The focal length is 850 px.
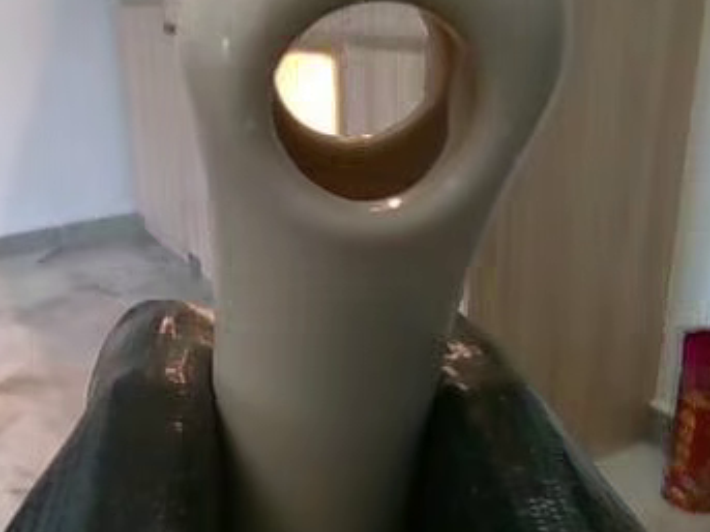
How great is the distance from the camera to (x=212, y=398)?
0.070 m

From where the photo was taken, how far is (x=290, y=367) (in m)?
0.067

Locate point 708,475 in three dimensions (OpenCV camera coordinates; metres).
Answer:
(0.564, 0.339, 1.423)

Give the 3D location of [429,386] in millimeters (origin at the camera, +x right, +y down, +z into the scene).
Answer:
(6, 10, 73)

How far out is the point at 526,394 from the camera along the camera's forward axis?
0.079 m

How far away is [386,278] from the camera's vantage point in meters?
0.065

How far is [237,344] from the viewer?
0.226ft

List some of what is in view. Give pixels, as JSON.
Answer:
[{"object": "cream loop-ended dustpan handle", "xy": [346, 218]}]

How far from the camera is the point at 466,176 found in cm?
6.7

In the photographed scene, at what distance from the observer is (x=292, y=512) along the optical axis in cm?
7.3

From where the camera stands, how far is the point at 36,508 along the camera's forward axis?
0.064 metres
